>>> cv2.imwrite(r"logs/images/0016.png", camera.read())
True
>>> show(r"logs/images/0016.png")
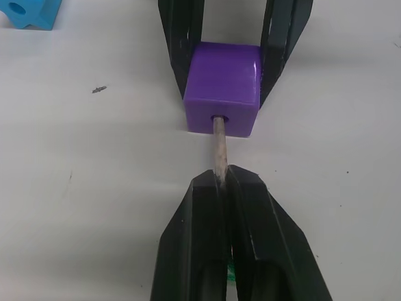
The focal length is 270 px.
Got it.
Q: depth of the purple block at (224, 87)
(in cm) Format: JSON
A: {"answer_cm": 10.2}
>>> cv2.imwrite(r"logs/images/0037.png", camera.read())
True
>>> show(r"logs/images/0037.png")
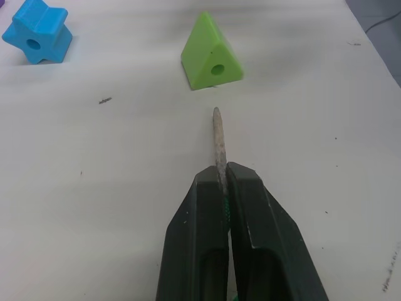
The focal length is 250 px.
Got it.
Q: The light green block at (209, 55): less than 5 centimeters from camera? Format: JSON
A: {"answer": false}
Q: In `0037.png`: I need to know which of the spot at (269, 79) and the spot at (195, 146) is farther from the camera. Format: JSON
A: {"answer": "spot at (269, 79)"}
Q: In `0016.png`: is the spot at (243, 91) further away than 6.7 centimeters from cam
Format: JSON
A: {"answer": true}
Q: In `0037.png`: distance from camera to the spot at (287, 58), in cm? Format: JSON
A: {"answer_cm": 15.1}
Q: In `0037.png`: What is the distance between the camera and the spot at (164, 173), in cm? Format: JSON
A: {"answer_cm": 11.2}
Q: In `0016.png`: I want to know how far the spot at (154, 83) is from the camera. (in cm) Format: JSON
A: {"answer_cm": 13.5}
